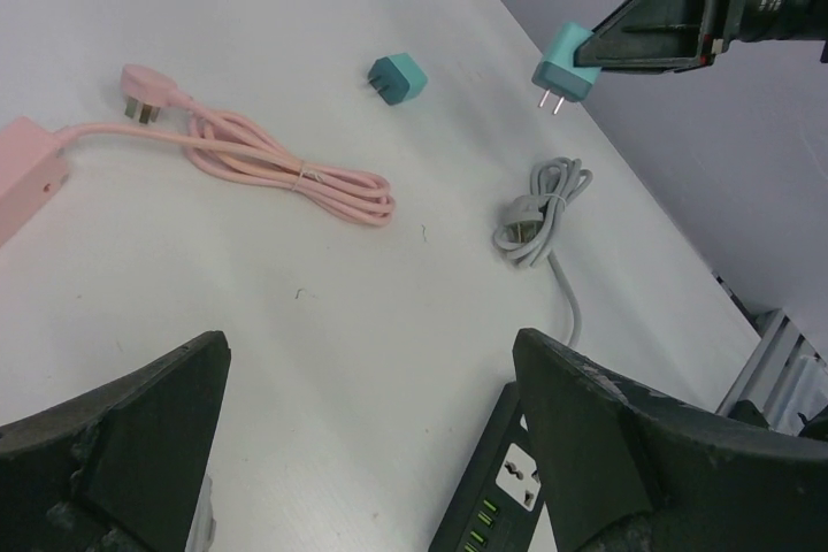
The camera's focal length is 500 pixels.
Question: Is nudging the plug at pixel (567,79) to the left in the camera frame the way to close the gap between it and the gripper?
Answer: yes

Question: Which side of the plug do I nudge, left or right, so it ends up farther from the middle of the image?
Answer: left

